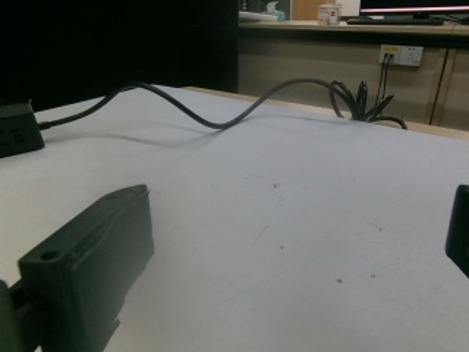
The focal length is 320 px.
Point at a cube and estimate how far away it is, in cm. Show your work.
Pixel: (5, 131)
Opposite edges: (0, 105), (11, 155)
Size in pixels = sqrt((11 - 0)^2 + (155 - 105)^2) = 51 px
Actual size: about 5.6 cm
Distance = focal length * actual size / size in pixels = 320 * 5.6 / 51 = 35.1 cm
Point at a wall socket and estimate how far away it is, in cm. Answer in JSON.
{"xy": [399, 55], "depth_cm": 134.1}
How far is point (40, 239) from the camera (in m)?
0.23
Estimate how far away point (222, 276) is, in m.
0.20
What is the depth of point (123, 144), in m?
0.39
